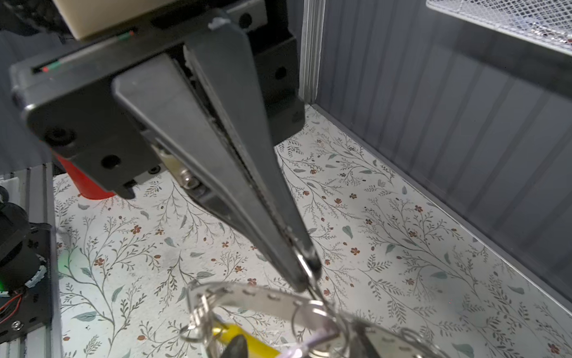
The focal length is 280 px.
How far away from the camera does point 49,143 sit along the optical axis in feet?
0.307

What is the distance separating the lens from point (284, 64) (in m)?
0.132

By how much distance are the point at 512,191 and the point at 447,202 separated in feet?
0.480

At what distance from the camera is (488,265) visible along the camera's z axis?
1.646 feet

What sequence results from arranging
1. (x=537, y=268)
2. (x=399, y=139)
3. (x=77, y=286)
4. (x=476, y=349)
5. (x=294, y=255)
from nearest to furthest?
(x=294, y=255), (x=476, y=349), (x=77, y=286), (x=537, y=268), (x=399, y=139)

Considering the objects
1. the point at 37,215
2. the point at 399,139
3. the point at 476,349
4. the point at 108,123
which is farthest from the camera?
the point at 399,139

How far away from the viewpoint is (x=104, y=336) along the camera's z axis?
1.363 feet

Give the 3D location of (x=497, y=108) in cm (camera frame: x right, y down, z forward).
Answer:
(38.6, -12.0, 49.0)

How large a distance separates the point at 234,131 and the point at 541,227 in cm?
62.9

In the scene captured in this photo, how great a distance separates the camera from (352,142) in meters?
0.783

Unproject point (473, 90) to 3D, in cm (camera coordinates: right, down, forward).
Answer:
(35.9, -15.8, 51.6)

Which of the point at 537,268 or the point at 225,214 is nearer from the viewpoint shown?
the point at 225,214

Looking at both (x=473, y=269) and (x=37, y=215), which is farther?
(x=37, y=215)

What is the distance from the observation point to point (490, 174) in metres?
0.532

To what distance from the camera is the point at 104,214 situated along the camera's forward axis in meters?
0.582

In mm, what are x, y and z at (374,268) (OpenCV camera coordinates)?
(164, 155, 498)

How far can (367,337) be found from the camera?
3.40 inches

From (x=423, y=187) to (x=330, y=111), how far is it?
400 millimetres

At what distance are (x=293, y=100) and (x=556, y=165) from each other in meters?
0.531

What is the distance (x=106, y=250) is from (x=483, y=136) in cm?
74.0

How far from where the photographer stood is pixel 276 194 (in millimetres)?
84

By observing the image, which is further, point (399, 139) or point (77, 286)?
point (399, 139)

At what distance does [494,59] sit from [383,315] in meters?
0.453
